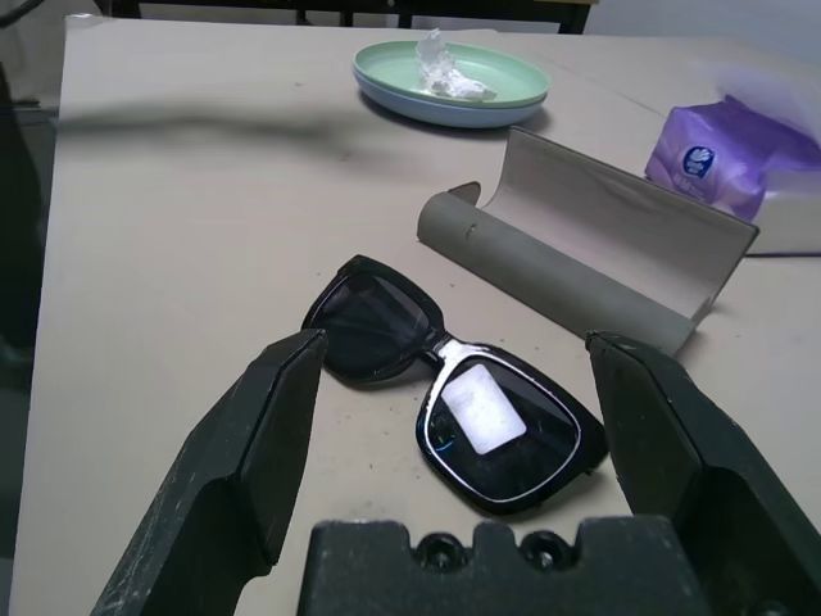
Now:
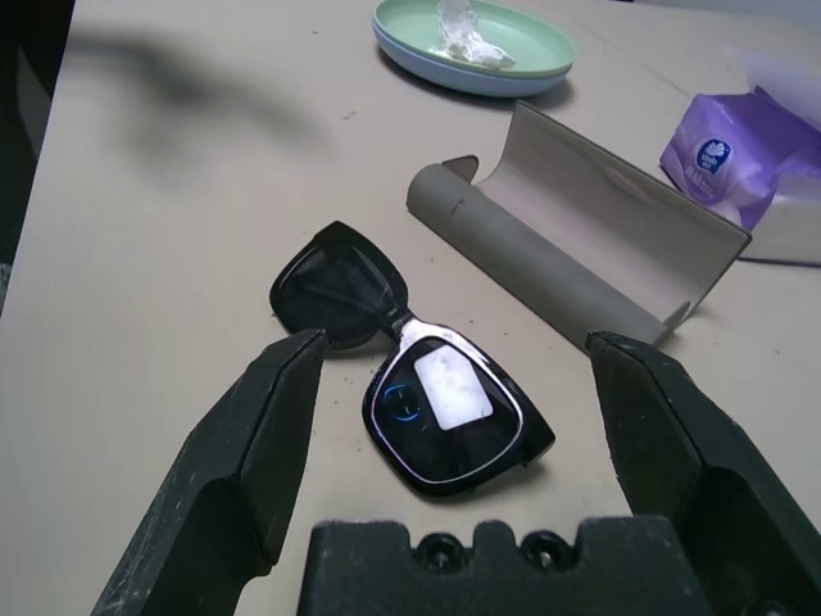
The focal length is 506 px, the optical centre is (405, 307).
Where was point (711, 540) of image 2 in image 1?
on the gripper
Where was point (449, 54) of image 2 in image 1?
[432, 92]
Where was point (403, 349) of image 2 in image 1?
[448, 371]
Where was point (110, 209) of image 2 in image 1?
[128, 265]
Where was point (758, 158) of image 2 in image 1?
[743, 159]
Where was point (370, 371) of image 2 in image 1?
[414, 399]
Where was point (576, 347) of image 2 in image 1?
hidden
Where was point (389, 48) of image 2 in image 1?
[372, 91]
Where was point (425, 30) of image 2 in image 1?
[404, 73]
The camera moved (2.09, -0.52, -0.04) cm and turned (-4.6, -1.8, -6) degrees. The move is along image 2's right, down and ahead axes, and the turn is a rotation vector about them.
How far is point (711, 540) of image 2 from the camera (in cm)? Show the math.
In image 1: it moves with the camera, so can't triangulate
Depth ≈ 7.8 cm
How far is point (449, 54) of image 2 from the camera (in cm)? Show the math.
In image 1: (432, 92)
Lens distortion: small
Corrected for the turn = (432, 92) rotated by (4.6, 1.8, 6) degrees = (475, 47)
Disparity in x = 475 - 449 = 26 px
Pixels from centre = 475 - 405 = 70 px
Depth = (focal length × move right - pixels from centre × move ahead) / disparity = (506 × 2.09 - 70 × (-0.04)) / 26 = (1057.54 - (-2.8)) / 26 = 1060.34 / 26 = 40.8 cm
